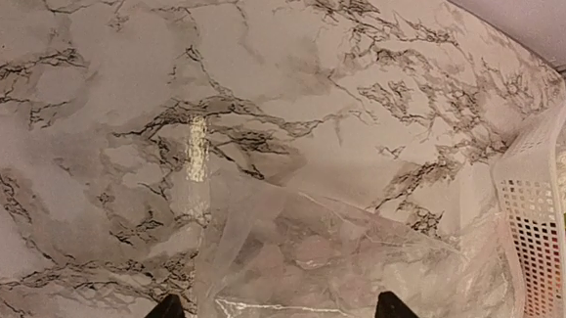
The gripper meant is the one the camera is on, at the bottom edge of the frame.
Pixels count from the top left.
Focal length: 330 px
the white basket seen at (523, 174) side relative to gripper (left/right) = right
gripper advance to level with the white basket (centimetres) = 20.1
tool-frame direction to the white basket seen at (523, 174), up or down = down
